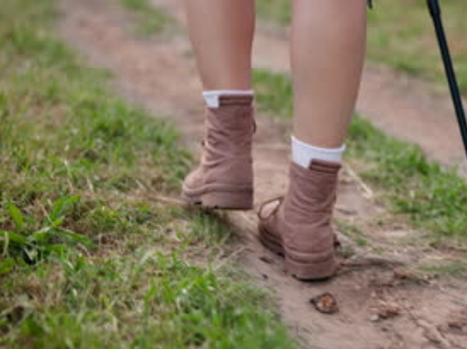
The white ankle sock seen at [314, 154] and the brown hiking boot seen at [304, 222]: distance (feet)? 0.4
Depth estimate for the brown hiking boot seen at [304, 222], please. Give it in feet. 5.2
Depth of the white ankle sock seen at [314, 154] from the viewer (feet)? 5.0
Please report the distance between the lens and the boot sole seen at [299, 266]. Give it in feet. 5.2
